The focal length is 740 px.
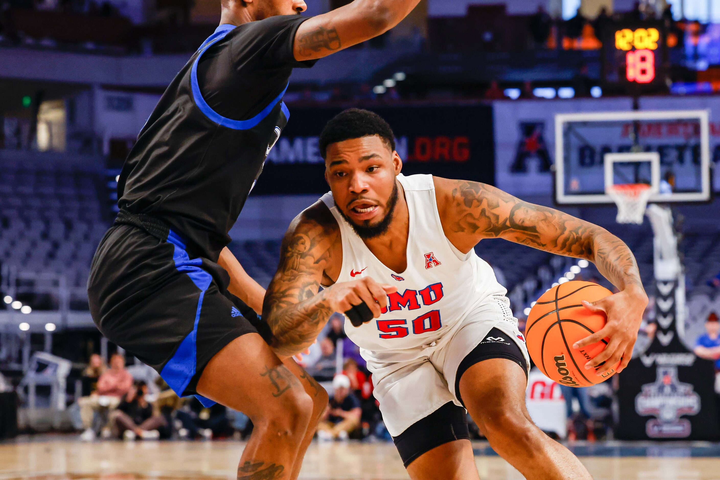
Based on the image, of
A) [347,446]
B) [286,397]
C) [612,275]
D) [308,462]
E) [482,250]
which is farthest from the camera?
[482,250]

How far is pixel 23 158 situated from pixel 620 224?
14707mm

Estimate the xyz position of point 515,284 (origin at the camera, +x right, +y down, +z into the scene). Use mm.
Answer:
(3444, 981, 16438)

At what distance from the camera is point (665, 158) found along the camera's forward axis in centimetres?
957

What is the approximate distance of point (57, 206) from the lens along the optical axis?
695 inches

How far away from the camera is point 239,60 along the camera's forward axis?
2635 mm

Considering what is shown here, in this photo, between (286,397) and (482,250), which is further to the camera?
(482,250)

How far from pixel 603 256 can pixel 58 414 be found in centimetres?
1121

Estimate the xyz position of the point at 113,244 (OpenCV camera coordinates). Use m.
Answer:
(-0.90, 0.02, 2.72)

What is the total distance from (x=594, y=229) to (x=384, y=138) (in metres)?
1.05

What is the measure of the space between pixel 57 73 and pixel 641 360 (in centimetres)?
1656

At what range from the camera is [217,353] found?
2.58 meters

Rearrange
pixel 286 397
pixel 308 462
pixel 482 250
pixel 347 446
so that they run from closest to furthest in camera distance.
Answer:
pixel 286 397
pixel 308 462
pixel 347 446
pixel 482 250

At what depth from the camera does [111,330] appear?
2.70 meters

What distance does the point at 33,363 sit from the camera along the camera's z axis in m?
12.6

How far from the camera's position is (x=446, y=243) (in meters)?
3.54

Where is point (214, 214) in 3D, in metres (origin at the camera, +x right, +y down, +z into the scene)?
(-0.55, -0.10, 2.79)

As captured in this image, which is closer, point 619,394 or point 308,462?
point 308,462

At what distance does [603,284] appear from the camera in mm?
12344

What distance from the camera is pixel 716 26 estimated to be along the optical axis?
1852cm

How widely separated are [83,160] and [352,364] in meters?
11.7

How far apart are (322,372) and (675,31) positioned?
12.4 metres
